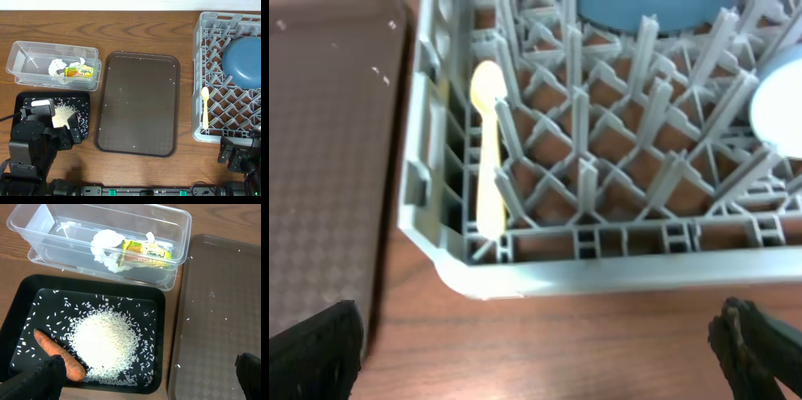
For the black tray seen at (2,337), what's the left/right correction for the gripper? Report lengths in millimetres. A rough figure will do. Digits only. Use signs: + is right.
-247
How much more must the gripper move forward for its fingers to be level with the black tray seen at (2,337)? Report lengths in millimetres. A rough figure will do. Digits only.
172
